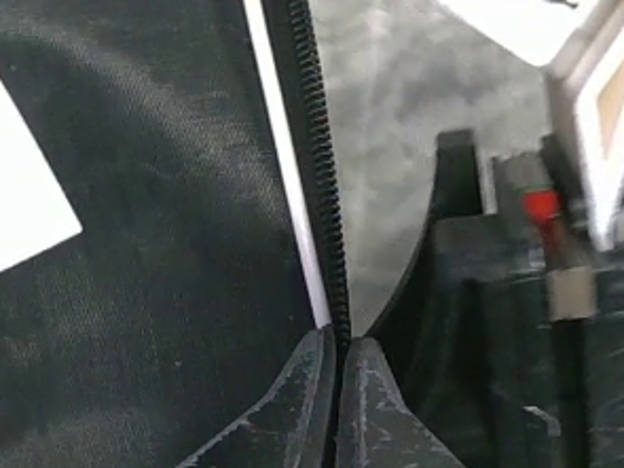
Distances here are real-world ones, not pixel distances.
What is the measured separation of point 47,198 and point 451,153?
0.099 meters

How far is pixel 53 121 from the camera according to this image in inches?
8.11

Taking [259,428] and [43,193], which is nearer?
[259,428]

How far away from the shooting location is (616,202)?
0.506ft

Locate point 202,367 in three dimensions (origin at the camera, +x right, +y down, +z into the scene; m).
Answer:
(-0.027, 0.033, 0.208)

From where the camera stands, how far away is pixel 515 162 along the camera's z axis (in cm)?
17.9

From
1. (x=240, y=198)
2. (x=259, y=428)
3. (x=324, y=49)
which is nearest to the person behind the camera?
(x=259, y=428)

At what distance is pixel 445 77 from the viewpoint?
286mm

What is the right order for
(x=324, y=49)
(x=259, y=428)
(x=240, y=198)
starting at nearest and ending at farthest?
(x=259, y=428)
(x=240, y=198)
(x=324, y=49)

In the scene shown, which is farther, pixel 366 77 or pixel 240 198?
pixel 366 77

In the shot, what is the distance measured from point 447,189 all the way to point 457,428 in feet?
0.215

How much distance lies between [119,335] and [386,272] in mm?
99

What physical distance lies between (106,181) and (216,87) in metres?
0.035

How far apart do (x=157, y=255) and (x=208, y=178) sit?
2.3cm

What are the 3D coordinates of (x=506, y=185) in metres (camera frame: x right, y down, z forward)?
(0.040, -0.010, 0.169)

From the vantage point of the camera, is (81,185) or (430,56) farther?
(430,56)

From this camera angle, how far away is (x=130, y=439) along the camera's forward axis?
210mm

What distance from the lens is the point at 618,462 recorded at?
15.0 cm

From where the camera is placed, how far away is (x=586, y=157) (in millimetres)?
153

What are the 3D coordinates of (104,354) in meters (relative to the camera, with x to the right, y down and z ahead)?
(-0.051, 0.030, 0.208)

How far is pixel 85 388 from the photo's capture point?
0.209 meters

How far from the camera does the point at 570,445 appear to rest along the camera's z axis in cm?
15.3

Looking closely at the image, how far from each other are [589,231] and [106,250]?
11.7cm
